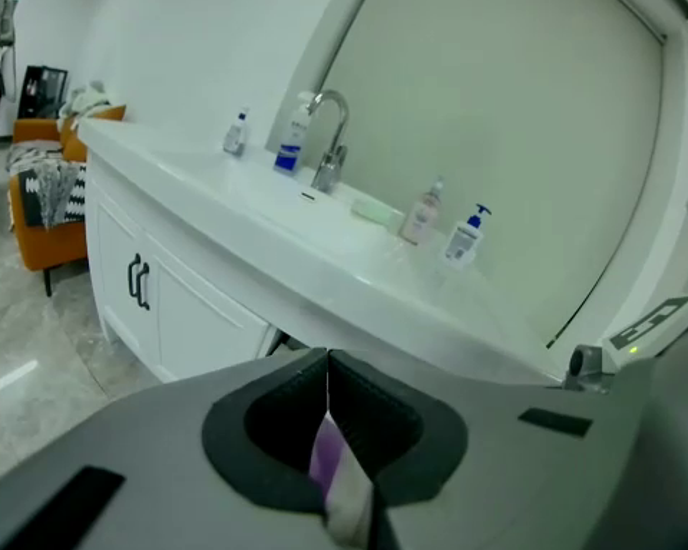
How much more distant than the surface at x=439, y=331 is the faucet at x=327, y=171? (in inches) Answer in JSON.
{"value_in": 13.9}
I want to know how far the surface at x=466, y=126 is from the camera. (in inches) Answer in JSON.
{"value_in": 24.2}
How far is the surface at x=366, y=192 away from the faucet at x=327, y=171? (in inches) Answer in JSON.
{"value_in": 11.0}
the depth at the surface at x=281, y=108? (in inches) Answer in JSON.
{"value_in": 22.8}
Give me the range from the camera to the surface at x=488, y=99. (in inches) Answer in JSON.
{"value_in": 21.8}
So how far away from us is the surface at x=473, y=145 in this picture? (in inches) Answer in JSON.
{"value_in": 25.0}
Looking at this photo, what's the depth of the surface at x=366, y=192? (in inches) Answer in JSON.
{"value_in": 31.1}
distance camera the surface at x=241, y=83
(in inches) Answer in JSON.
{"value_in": 21.7}
